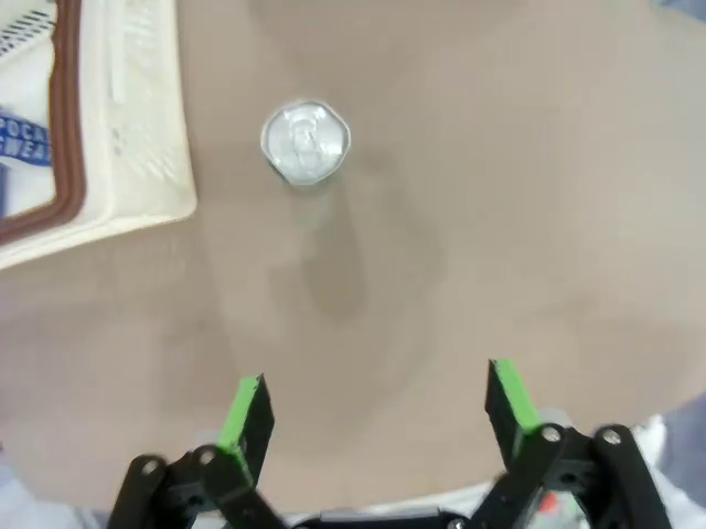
| the surface at 96,301 to the blue can at 23,139 dist (cm) | 18.3 |
| farther from camera (the blue can at 23,139 vs the surface at 553,131) | surface at 553,131 |
| dist the surface at 302,451 to the surface at 353,466 (cm) | 5.9 |
| the surface at 482,293 camera range (cm) | 39.2 |
| measured distance the surface at 553,131 to the surface at 482,293 (cm) | 19.3 |
| the surface at 286,419 distance from viewpoint (cm) | 39.0 |
| more distant: the surface at 353,466 or the surface at 168,220 | surface at 353,466 |
